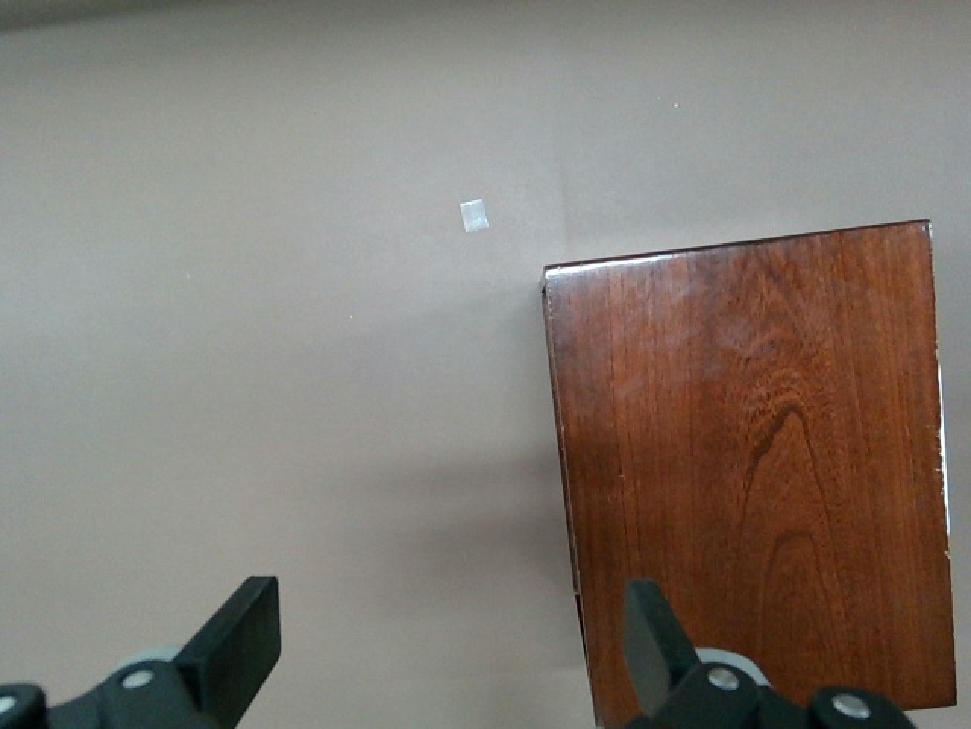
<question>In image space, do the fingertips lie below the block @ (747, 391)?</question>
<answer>yes</answer>
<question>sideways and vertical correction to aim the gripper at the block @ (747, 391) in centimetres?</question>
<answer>right: 18.5 cm, up: 2.8 cm</answer>
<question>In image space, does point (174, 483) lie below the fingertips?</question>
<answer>no</answer>
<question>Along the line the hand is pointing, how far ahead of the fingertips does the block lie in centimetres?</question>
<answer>23.8 cm</answer>
